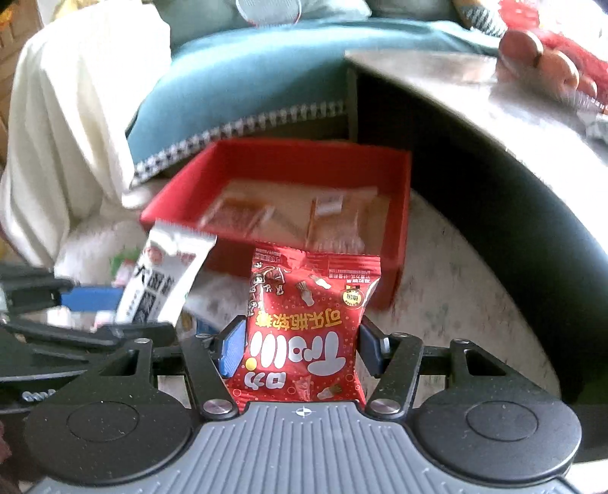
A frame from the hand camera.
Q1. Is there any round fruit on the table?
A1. Yes, there is round reddish fruit in a bag on the table.

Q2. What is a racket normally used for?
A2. It is used to hit a ball or shuttlecock in sports.

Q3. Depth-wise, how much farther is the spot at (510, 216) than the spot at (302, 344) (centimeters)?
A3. 8.3 cm.

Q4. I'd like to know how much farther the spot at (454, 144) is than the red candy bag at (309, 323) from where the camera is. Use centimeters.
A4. 11.7 cm.

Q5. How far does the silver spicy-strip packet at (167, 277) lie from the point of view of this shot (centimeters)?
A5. 16.9 cm.

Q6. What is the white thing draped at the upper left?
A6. A white cloth or blanket.

